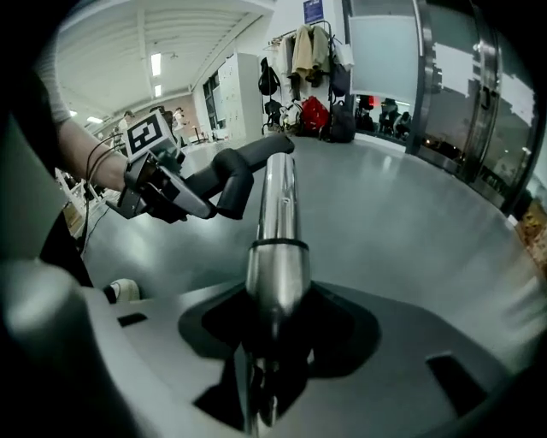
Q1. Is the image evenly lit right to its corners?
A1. No, the corners are dark, while the middle is fairly well lit.

Q2. Is point 183,292 set back farther from the camera than point 313,120? Reply YES or NO.
A2. NO

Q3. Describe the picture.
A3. A wide-angle indoor view shows a shiny metal cylinder in the foreground, a person's arm with a black device bearing a black-and-white marker on the left, and a grey floor leading to hanging clothes, bags and glass doors.

